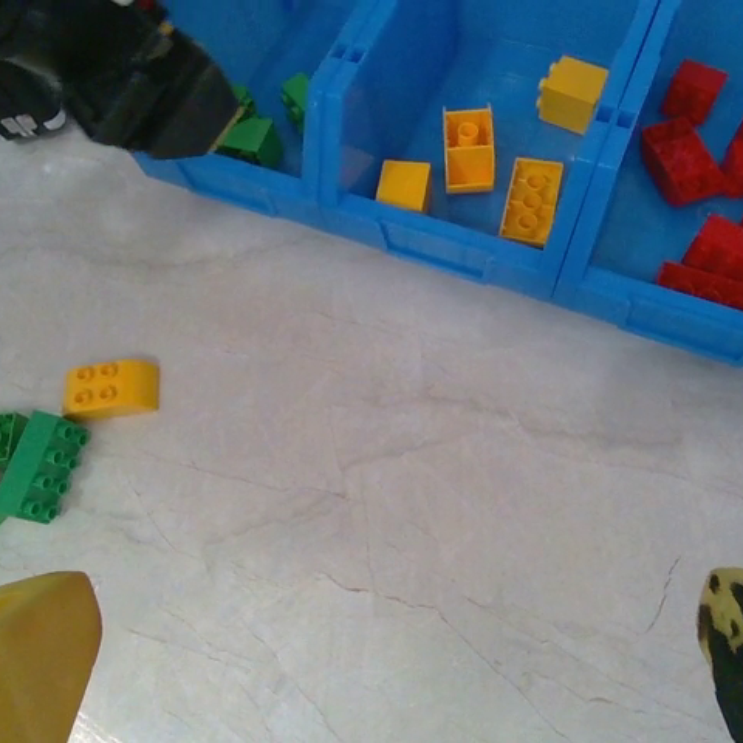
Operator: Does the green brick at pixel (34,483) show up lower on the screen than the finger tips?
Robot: No.
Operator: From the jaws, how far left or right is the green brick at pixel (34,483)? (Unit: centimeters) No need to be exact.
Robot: 21 cm left, more or less.
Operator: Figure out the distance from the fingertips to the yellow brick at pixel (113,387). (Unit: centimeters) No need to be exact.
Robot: I estimate 34 cm.
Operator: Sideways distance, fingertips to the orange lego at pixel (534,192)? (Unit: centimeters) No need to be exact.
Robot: Roughly 9 cm right.
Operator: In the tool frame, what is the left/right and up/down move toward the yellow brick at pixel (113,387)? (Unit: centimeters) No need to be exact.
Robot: It's 18 cm left and 11 cm down in the gripper's frame.
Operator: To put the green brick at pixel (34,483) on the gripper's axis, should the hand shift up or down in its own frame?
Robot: In the tool frame, the vertical direction toward the green brick at pixel (34,483) is down.
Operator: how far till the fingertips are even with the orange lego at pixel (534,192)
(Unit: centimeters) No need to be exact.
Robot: About 35 cm.
